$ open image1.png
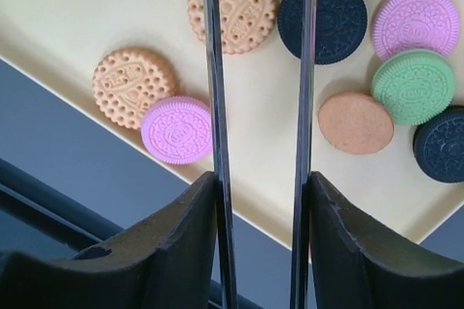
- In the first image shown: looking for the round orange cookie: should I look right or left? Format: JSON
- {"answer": "left"}
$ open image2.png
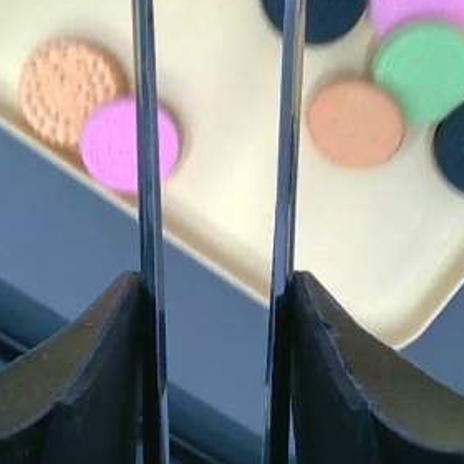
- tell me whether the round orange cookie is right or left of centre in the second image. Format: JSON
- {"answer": "left"}
